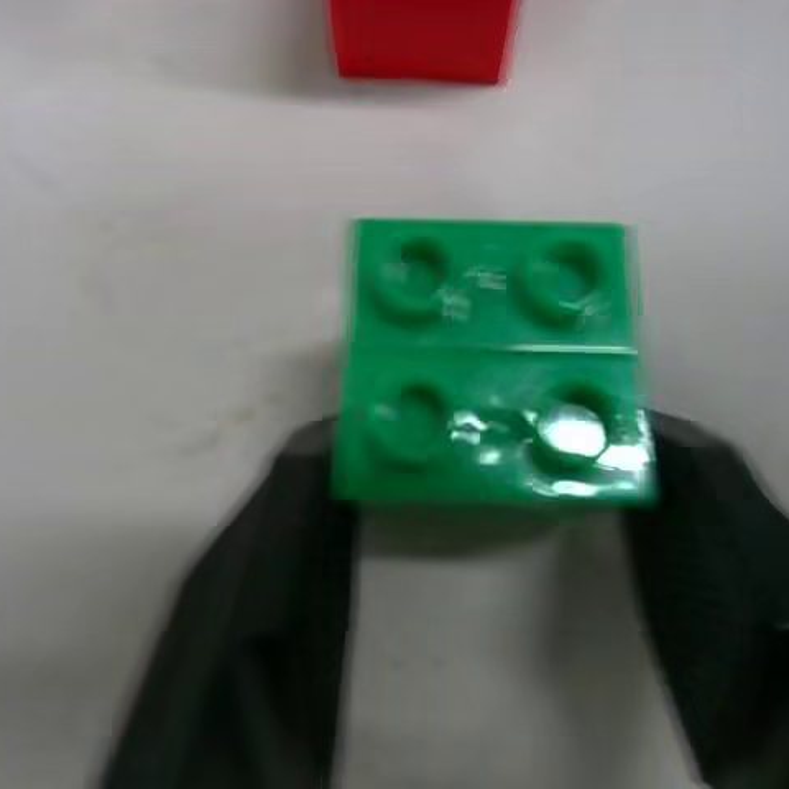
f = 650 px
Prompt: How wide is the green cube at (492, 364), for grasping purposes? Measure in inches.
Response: 1.4 inches.

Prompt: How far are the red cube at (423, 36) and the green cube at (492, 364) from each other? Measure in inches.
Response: 2.3 inches.

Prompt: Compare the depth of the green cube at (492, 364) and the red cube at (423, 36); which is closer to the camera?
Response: The green cube.

